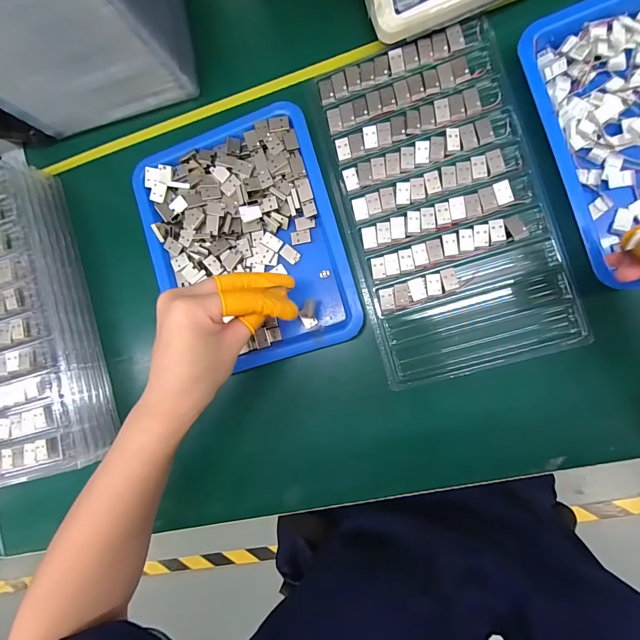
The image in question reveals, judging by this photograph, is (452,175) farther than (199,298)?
Yes

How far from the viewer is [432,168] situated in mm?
305

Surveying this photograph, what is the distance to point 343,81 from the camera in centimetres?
31.7

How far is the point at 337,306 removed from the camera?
325 mm

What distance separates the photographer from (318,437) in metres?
0.360

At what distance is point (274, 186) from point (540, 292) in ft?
0.805

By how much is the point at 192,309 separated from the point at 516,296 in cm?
25.7

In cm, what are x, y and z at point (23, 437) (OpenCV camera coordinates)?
(-27.0, 10.7, 32.3)

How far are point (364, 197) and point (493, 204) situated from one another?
0.353ft

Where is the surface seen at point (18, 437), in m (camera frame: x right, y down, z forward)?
(-0.275, 0.107, 0.323)

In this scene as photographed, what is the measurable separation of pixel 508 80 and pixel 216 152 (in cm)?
25.8

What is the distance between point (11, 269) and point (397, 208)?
361mm

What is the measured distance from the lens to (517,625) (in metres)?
0.195

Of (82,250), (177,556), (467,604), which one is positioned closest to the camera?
(467,604)

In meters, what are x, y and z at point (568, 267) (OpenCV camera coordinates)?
(0.200, -0.043, 0.286)

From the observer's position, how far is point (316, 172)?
0.306 meters

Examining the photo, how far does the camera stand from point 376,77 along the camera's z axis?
1.027 feet

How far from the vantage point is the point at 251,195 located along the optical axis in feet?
1.057

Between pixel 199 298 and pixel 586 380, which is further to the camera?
pixel 586 380

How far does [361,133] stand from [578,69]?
0.174m

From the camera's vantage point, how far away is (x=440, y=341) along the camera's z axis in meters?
0.311

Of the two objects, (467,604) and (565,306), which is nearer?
(467,604)

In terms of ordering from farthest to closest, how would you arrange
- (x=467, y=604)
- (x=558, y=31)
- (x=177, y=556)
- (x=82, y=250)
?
(x=177, y=556)
(x=82, y=250)
(x=558, y=31)
(x=467, y=604)
